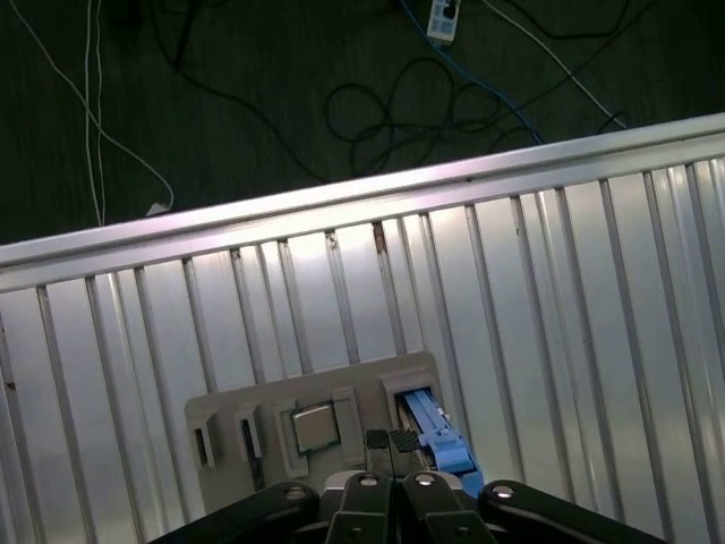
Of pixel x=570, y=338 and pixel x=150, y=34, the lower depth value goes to pixel x=570, y=338.
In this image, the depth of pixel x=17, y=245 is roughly 361 mm.
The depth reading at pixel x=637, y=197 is 388 mm.
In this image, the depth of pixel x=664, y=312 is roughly 388 mm.
